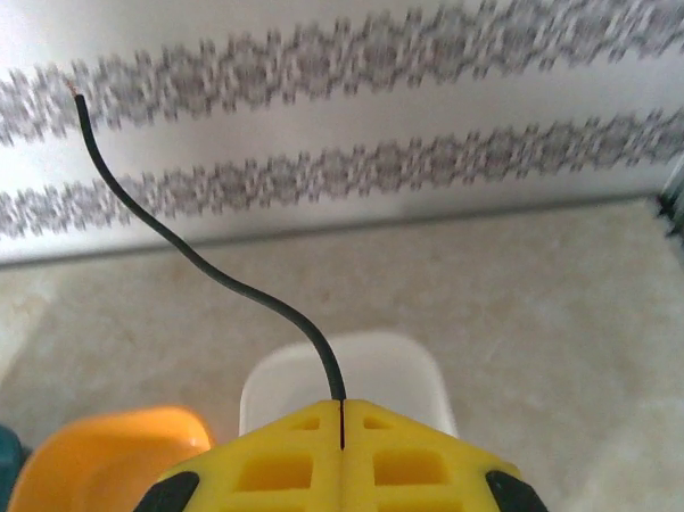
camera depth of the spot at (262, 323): 48.0 centimeters.
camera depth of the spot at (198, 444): 40.0 centimeters.
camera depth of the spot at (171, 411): 36.9 centimeters.
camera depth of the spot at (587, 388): 39.6 centimeters.
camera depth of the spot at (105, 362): 47.7 centimeters.
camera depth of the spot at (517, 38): 38.4 centimeters.
